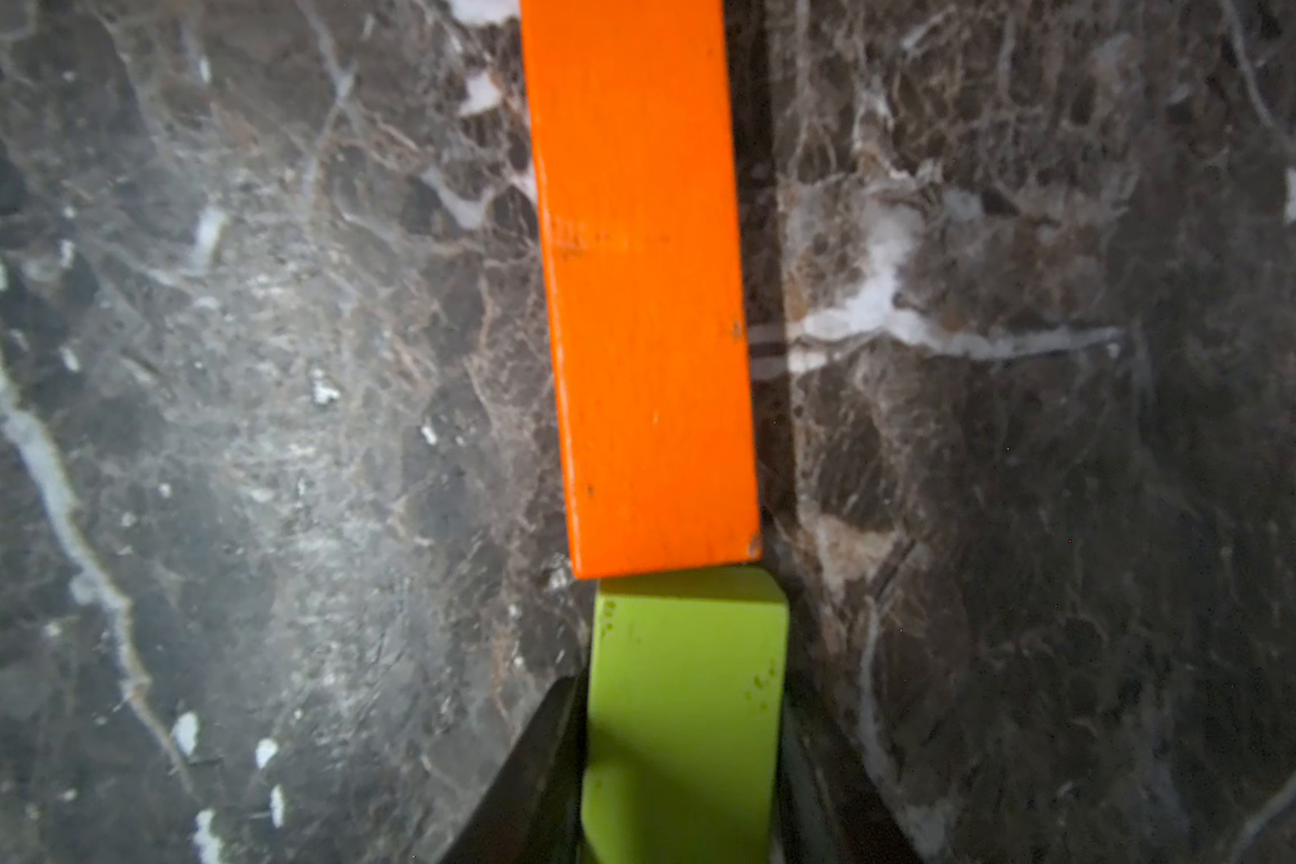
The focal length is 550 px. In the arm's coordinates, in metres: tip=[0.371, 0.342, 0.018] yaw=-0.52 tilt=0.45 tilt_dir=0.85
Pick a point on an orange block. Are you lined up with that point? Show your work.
Orange block: at (639, 237)
Spot straight below the gripper: (676, 699)
Gap right in the picture ≈ -0.007 m
Gap up in the picture ≈ 0.070 m
Picture right, in the arm's axes = (cos(yaw), sin(yaw)) = (cos(-0.52), sin(-0.52)) = (0.868, -0.497)
Picture up, in the arm's axes = (-sin(yaw), cos(yaw)) = (0.497, 0.868)
Move = gap right · picture right + gap up · picture up = -0.007 · (0.868, -0.497) + 0.070 · (0.497, 0.868) = (0.029, 0.064) m
Target = tip + move = (0.371, 0.342) + (0.029, 0.064) = (0.400, 0.406) m
Length of the move = √(0.029² + 0.064²) = 0.070 m
Lined up (within 0.02 m)? 0.070 ≥ 0.02, so no
